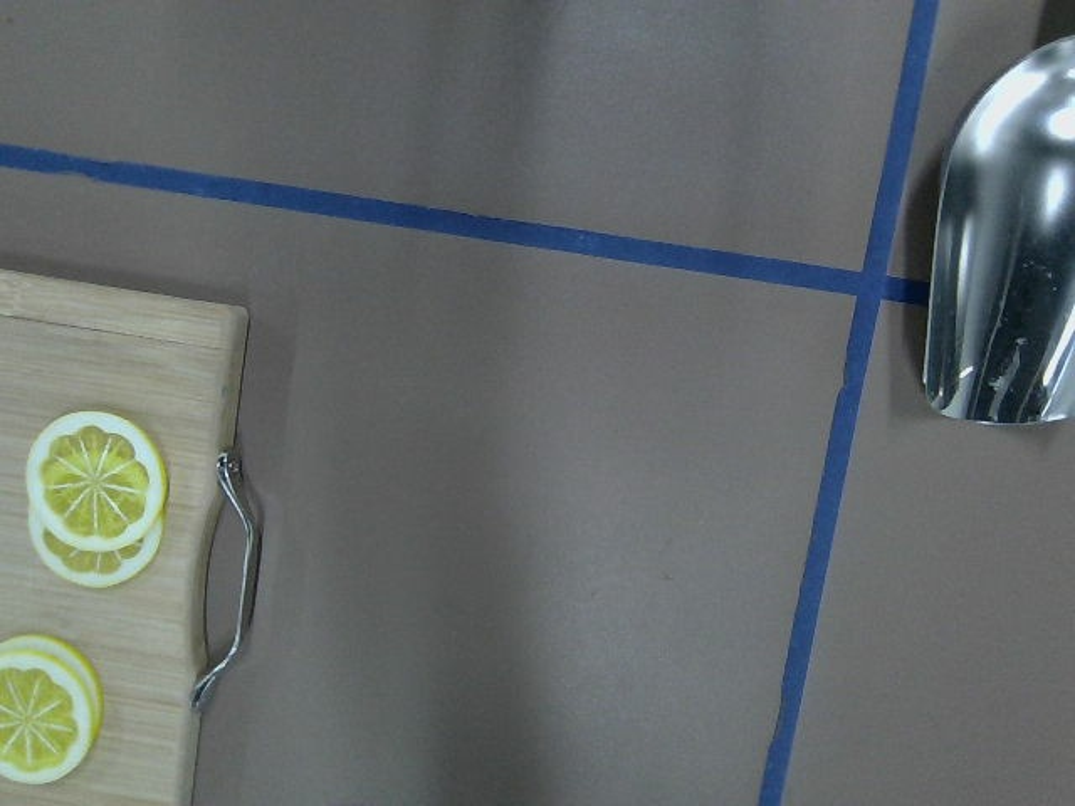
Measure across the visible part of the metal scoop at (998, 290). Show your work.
Actual size ≈ 13.5 cm
Opposite edges: (998, 78), (998, 423)
Size in the image = 423 - 78 = 345 px
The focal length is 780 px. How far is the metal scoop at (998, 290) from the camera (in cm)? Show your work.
Distance = focal length * actual size / size in the image = 780 * 13.5 / 345 = 30.5 cm
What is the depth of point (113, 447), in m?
0.322
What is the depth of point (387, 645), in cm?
34.9
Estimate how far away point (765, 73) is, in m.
0.321
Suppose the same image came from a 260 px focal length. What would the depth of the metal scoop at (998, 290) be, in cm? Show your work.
Distance = focal length * actual size / size in the image = 260 * 13.5 / 345 = 10.2 cm
